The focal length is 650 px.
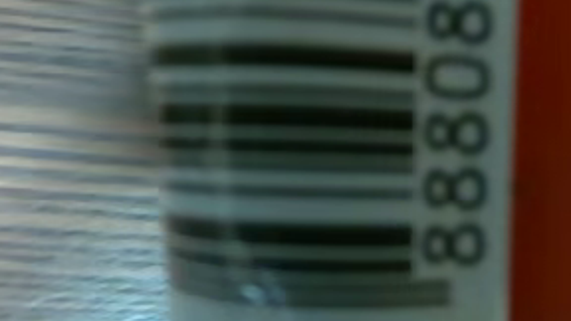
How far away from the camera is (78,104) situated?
12.5 centimetres

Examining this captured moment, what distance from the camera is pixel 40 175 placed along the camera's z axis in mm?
128

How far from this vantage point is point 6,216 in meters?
0.130

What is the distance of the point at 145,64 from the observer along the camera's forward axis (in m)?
0.123

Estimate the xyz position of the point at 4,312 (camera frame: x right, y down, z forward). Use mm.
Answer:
(-52, 29, 135)

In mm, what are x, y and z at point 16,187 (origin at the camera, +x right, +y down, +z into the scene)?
(-48, 5, 128)

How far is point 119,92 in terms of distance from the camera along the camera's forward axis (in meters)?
0.125

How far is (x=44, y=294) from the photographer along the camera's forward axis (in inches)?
5.29

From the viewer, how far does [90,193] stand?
0.129 m

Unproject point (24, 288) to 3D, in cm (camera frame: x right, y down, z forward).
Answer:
(-4.8, 2.5, 13.4)

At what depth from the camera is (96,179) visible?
129mm

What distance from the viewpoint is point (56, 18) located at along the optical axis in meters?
0.121
